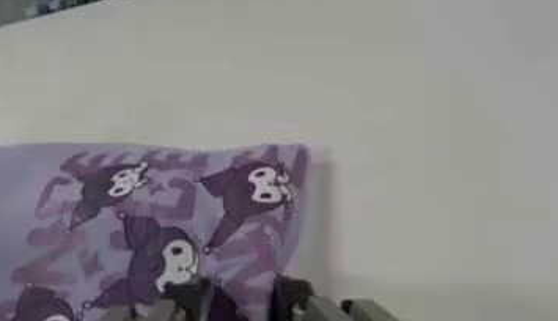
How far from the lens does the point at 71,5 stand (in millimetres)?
1441

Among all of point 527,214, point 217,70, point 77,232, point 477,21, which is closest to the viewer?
point 527,214

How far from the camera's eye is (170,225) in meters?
0.272

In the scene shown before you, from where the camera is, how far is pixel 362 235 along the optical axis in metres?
0.245

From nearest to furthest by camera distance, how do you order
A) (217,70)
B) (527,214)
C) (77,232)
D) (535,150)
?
1. (527,214)
2. (535,150)
3. (77,232)
4. (217,70)

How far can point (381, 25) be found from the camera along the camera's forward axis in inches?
15.31

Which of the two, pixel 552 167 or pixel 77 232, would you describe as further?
pixel 77 232

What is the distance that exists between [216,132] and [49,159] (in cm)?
12.2

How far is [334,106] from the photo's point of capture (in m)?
0.329

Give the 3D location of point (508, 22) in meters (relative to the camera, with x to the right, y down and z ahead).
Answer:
(0.148, -0.088, 0.353)

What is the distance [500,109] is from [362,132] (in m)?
0.074

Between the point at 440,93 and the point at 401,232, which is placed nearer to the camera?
the point at 401,232

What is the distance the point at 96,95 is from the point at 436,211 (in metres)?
0.297

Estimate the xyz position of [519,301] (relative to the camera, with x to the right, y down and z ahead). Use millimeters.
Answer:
(93, 55, 201)

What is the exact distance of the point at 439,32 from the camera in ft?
1.192

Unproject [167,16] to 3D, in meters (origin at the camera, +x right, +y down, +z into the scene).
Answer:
(-0.108, -0.138, 0.513)

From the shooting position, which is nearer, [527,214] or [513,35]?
[527,214]

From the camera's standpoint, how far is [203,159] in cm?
30.9

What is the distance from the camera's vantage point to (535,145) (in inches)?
10.33

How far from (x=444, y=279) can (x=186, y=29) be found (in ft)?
1.131

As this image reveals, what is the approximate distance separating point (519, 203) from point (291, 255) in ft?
0.346

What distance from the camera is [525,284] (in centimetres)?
20.6

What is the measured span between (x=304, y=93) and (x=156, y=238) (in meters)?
0.141
